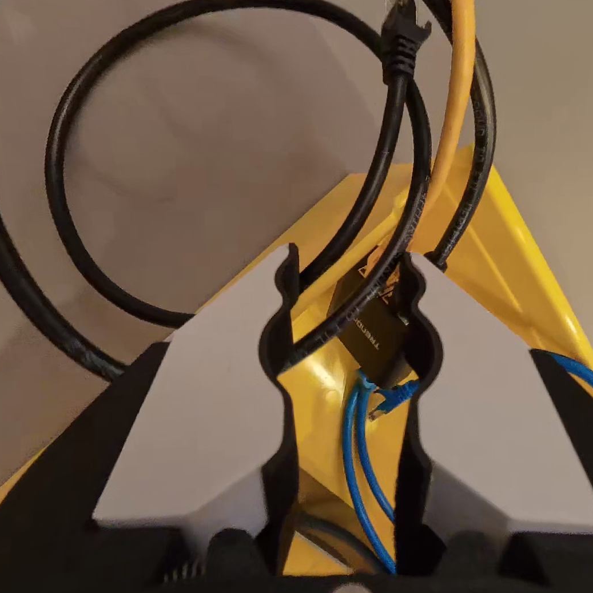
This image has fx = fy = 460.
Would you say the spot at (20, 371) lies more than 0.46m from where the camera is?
No.
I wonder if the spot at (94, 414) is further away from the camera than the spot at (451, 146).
No.
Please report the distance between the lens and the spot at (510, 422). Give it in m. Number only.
0.073
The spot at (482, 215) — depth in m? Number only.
0.162
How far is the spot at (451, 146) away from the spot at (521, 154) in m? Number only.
0.166
